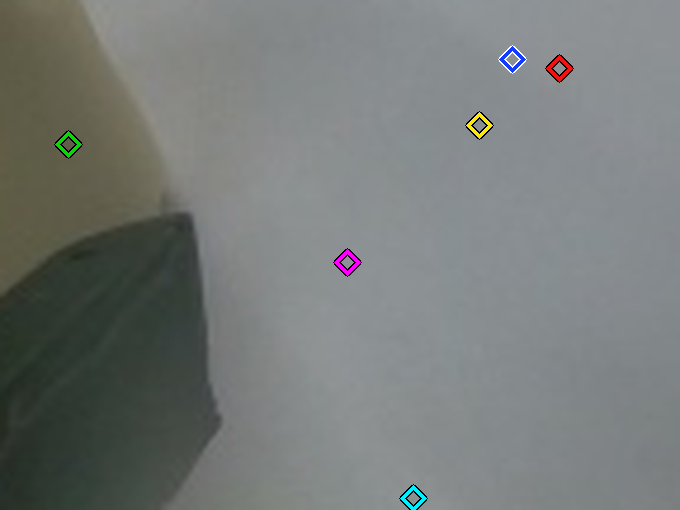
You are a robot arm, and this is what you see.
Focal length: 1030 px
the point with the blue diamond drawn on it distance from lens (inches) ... 10.1
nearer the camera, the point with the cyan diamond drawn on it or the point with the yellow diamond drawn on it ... point with the cyan diamond drawn on it
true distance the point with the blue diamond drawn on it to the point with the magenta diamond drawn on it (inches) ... 2.8
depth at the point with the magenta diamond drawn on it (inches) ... 9.1
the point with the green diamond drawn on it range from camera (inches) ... 8.1
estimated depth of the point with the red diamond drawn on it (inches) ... 9.9
